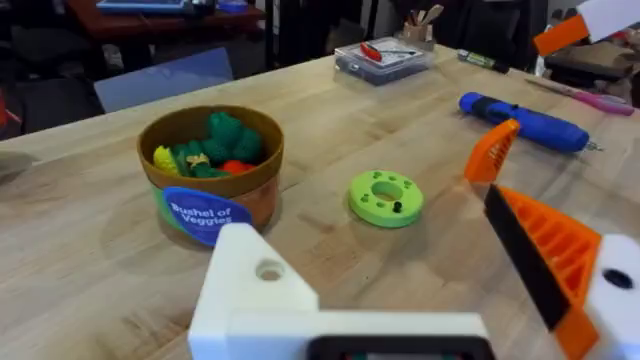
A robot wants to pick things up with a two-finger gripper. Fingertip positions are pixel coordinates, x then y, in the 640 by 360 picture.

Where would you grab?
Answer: [[382, 195], [431, 225]]

